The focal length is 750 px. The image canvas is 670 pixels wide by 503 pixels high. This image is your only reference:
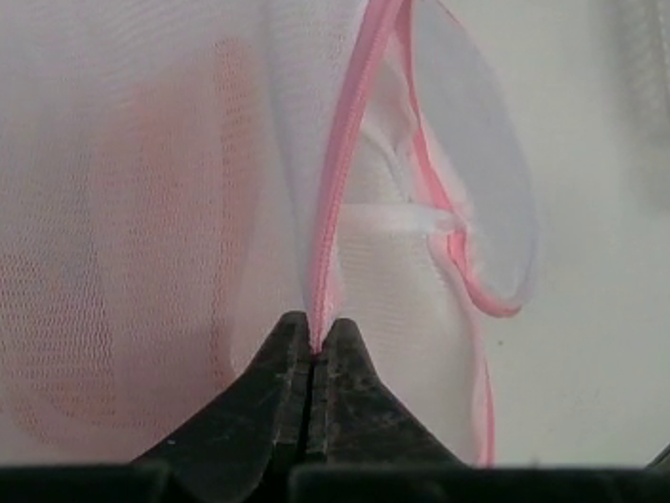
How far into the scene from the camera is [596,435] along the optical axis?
466mm

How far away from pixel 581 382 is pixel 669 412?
11.0 cm

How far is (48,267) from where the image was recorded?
0.794 ft

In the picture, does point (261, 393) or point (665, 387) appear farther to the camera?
point (665, 387)

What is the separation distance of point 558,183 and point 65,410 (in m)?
0.31

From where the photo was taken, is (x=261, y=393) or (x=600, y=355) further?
(x=600, y=355)

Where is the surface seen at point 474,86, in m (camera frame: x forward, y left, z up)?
(0.388, -0.073, 0.086)

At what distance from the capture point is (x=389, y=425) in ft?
0.29

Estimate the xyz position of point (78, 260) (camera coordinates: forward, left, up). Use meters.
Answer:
(0.243, 0.083, -0.003)

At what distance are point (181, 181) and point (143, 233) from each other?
21mm

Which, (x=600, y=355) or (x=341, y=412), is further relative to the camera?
(x=600, y=355)

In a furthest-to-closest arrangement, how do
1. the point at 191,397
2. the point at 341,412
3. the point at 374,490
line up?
1. the point at 191,397
2. the point at 341,412
3. the point at 374,490

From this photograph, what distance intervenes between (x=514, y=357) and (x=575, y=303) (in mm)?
62

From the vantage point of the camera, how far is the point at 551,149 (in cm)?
43.3

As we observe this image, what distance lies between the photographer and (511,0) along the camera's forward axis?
0.41m

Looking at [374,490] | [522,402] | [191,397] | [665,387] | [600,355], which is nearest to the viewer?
[374,490]

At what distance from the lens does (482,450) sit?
388mm

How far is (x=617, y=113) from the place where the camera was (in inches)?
18.69

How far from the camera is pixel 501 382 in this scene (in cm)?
41.0

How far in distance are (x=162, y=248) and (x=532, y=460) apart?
0.917ft

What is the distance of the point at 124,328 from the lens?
0.24 m

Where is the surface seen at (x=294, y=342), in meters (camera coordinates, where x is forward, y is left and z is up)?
(0.123, 0.007, -0.015)
